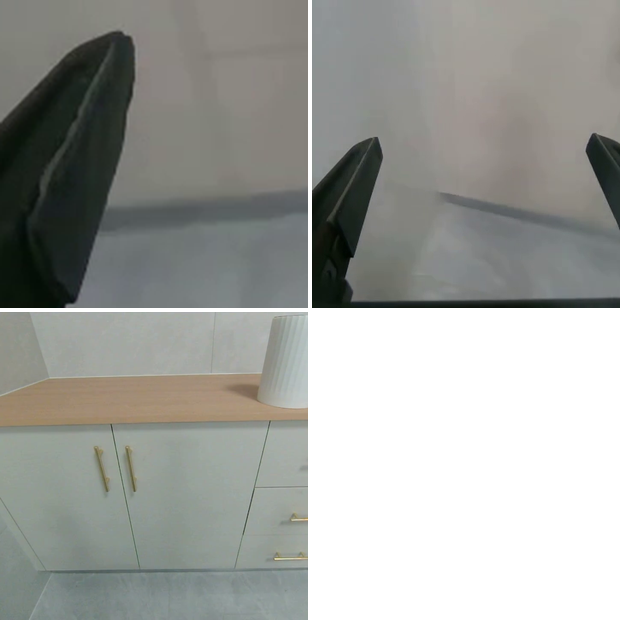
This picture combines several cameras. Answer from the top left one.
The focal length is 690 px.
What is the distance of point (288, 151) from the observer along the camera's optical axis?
2.567ft

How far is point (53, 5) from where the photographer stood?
651mm

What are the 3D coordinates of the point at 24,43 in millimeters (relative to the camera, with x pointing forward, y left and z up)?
(693, 116, 105)

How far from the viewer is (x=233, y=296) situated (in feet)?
2.661

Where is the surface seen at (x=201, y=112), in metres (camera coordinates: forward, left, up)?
(0.739, -0.050, 0.043)

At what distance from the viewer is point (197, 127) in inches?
29.81

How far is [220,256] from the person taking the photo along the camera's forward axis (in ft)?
2.747

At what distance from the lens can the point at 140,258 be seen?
0.845 meters

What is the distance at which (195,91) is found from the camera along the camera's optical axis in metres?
0.715

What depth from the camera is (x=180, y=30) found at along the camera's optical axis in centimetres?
65.5

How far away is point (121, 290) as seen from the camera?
82.9 centimetres
